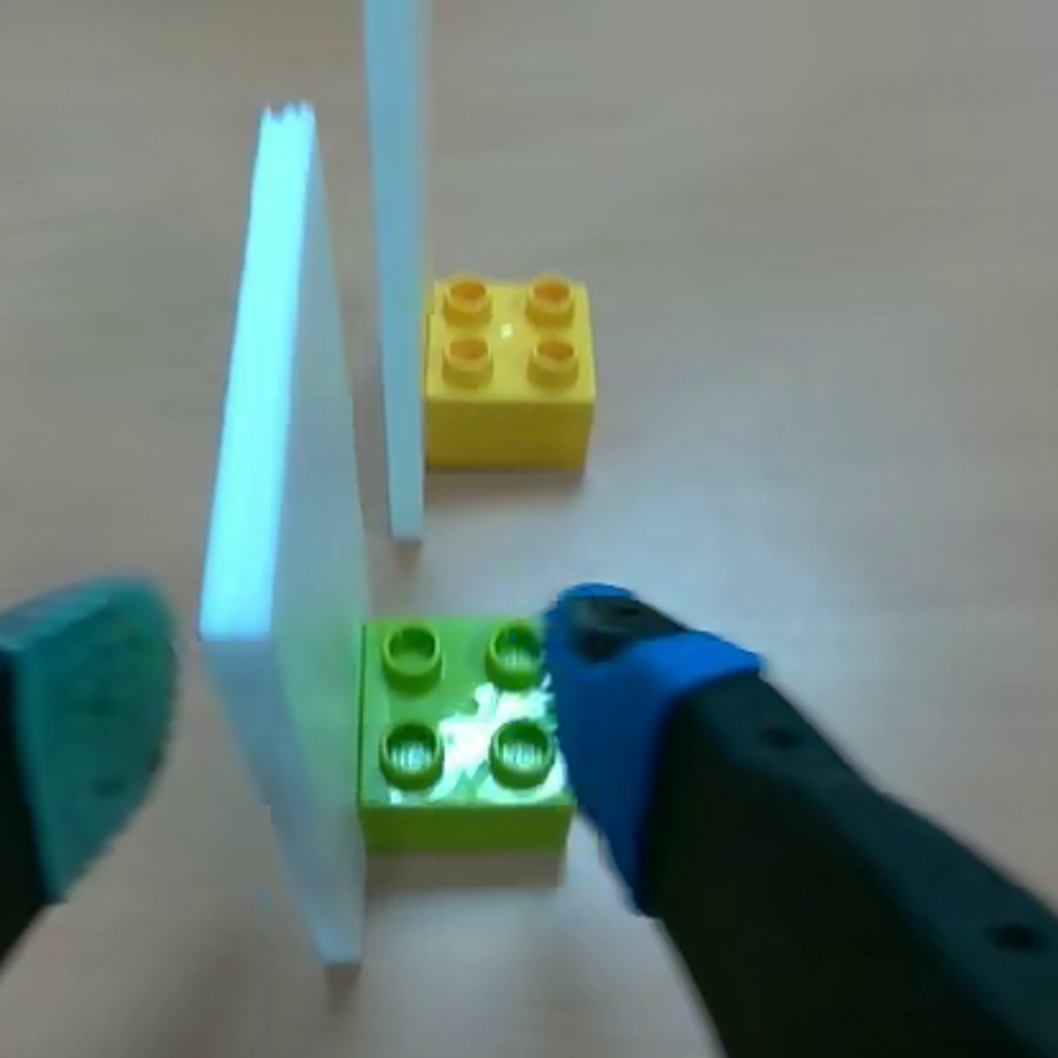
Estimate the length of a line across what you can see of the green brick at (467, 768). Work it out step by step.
Physical span ≈ 3.9 cm
Opposite edges: (467, 617), (467, 852)
Span in pixels = 852 - 617 = 235 px
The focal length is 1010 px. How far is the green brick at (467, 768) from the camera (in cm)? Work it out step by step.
Distance = focal length · physical span / span in pixels = 1010 · 3.9 / 235 = 16.8 cm
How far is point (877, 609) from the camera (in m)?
0.185
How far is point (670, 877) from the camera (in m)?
0.084
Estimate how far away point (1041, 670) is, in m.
0.176
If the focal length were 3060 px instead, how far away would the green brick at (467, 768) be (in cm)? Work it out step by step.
Distance = focal length · physical span / span in pixels = 3060 · 3.9 / 235 = 50.8 cm
